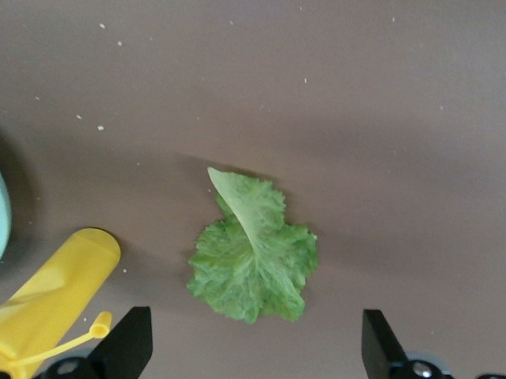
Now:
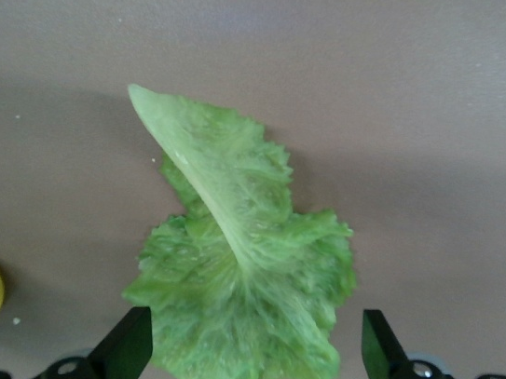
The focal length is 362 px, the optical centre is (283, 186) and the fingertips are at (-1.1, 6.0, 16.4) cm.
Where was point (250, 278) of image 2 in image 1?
[258, 258]
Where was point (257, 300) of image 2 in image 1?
[262, 270]
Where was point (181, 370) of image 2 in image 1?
[215, 304]
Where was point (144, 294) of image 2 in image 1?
[200, 262]
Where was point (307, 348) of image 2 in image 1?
[287, 297]
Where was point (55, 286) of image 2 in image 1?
[148, 253]
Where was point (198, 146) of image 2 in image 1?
[239, 195]
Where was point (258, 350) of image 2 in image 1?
[259, 297]
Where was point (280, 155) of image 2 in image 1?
[279, 197]
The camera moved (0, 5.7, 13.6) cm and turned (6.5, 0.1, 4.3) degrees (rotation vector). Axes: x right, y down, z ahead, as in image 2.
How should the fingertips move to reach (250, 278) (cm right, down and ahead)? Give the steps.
In image 1: (258, 258)
Lens distortion: small
With the camera's turn undone = (258, 258) rotated by (-6.5, -0.1, -4.3) degrees = (264, 304)
Disparity in y = 304 − 278 = 26 px
Pixels from centre = 304 − 186 = 118 px
Depth = (focal length × move down − pixels from centre × move ahead) / disparity = (362 × 5.7 − 118 × 13.6) / 26 = (2063.4 − 1604.8) / 26 = 458.6 / 26 = 17.6 cm
Right of the camera = (x − centre x) × depth / focal length = (250 − 283) × 17.6 / 362 = -1.6 cm
Down from the camera = (y − centre y) × depth / focal length = (278 − 186) × 17.6 / 362 = 4.5 cm
From the fingertips = (right, down, depth) − fingertips = (-1.6, 4.5, 17.6) − (-1.1, 6.0, 16.4) = (-0.5, -1.5, 1.2) cm
Between the fingers? maybe
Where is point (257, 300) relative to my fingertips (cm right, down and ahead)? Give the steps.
In image 1: (262, 270)
Lens distortion: small
With the camera's turn undone = (262, 270) rotated by (-6.5, -0.1, -4.3) degrees = (269, 316)
Disparity in y = 316 − 300 = 16 px
Pixels from centre = 316 − 186 = 130 px
Depth = (focal length × move down − pixels from centre × move ahead) / disparity = (362 × 5.7 − 130 × 13.6) / 16 = (2063.4 − 1768) / 16 = 295.4 / 16 = 18.5 cm
Right of the camera = (x − centre x) × depth / focal length = (257 − 283) × 18.5 / 362 = -1.3 cm
Down from the camera = (y − centre y) × depth / focal length = (300 − 186) × 18.5 / 362 = 5.8 cm
From the fingertips = (right, down, depth) − fingertips = (-1.3, 5.8, 18.5) − (-1.1, 6.0, 16.4) = (-0.2, -0.2, 2.1) cm
Between the fingers? no
